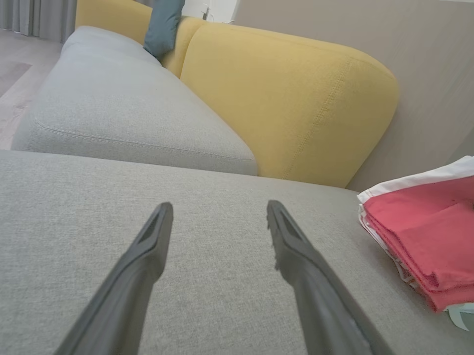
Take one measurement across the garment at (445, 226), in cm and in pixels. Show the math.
True size ≈ 15.4 cm
Opposite edges: (428, 171), (470, 301)
Size in pixels = √((470 - 428)² + (301 - 171)²) = 137 px
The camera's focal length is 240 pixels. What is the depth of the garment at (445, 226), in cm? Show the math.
Distance = focal length · true size / size in pixels = 240 · 15.4 / 137 = 27.0 cm
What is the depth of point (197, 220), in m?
0.272
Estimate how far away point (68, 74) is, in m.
0.661
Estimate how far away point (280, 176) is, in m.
0.692
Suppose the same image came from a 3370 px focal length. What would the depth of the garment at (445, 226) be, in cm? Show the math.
Distance = focal length · true size / size in pixels = 3370 · 15.4 / 137 = 378.8 cm
